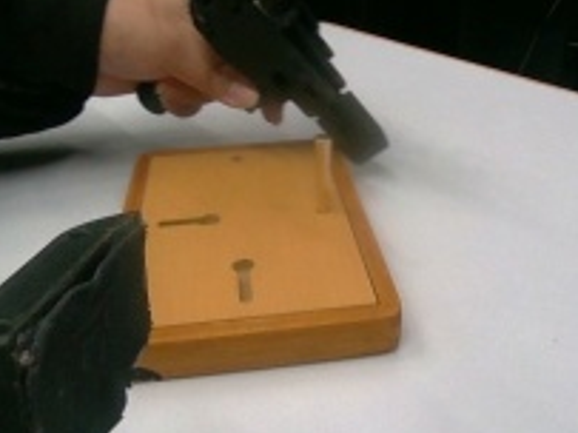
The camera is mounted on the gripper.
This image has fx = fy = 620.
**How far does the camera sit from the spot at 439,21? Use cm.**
Maybe 169.7 cm.

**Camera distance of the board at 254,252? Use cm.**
I'd say 28.7 cm.

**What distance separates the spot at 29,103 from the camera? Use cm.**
36.9 cm or so.

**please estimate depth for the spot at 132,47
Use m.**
Roughly 0.349 m from the viewpoint.

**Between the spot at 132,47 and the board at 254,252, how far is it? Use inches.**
The distance is about 5.7 in.

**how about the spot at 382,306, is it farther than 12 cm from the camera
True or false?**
true

